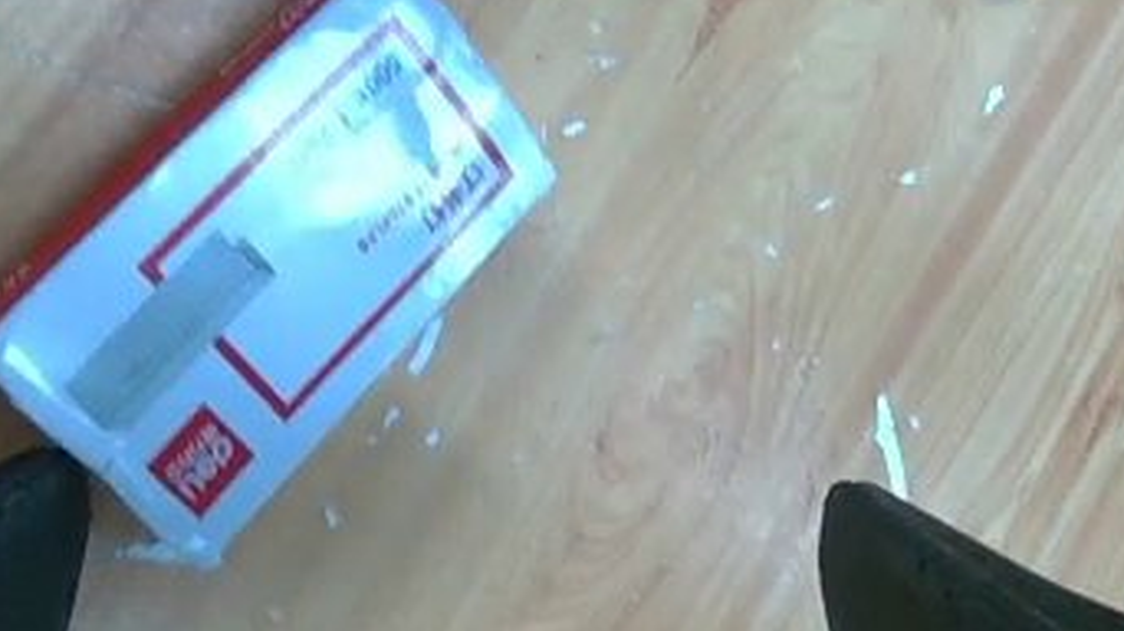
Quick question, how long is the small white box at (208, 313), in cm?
6.7 cm
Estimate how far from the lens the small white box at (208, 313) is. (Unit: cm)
14.6 cm
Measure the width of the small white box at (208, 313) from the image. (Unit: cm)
3.9 cm
